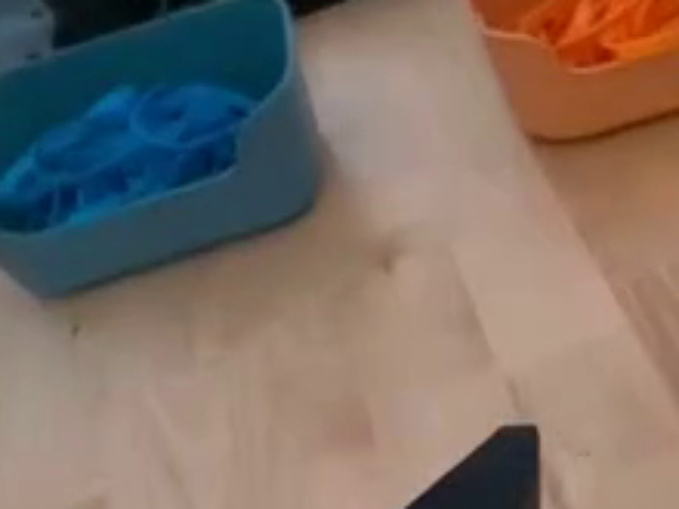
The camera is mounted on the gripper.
- Looking at this photo, what's the depth of the surface at (436,436), in millimetres?
- approximately 325 mm
- I'd like the distance from the camera to the surface at (621,146). Measure in millimetres.
- approximately 398 mm
- What's the distance to the surface at (489,229) from the camera position, in millimetres?
- approximately 390 mm
- Along the viewing direction, how far away is the surface at (134,161), in millimetres?
- approximately 452 mm
